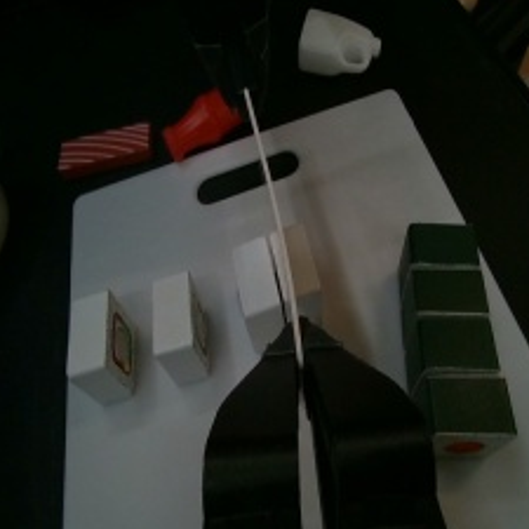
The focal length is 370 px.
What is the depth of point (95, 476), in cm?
20.3
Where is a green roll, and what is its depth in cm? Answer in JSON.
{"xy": [450, 330], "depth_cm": 18.0}
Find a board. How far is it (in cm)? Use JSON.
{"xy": [403, 165], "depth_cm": 27.2}
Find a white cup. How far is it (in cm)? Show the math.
Location: (339, 43)
Edges: (299, 37), (377, 56)
Size in the image = sqrt((377 - 299)^2 + (56 - 37)^2) = 80 px
Real size: about 6.8 cm
Depth = focal length * real size / size in the image = 370 * 6.8 / 80 = 31.4 cm
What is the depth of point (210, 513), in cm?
7.0
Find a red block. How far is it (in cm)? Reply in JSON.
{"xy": [201, 128], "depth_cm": 28.3}
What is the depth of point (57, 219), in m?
0.28
